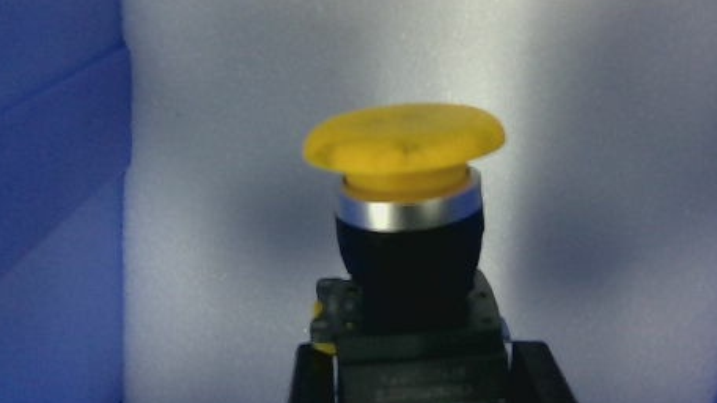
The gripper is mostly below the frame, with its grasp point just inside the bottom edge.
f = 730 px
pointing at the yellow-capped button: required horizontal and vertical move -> 0.2 inches left, 2.1 inches up
